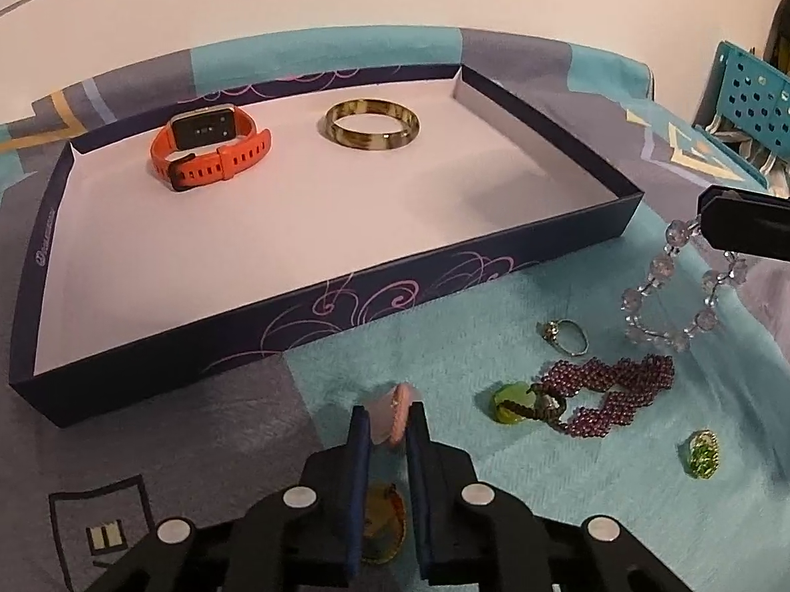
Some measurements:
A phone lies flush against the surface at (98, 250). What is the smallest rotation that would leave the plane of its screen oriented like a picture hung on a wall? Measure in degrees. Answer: 89
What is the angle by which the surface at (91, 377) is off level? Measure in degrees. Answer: 89
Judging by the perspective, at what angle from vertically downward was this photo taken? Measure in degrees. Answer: 40
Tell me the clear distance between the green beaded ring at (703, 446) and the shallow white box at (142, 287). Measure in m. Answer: 0.105
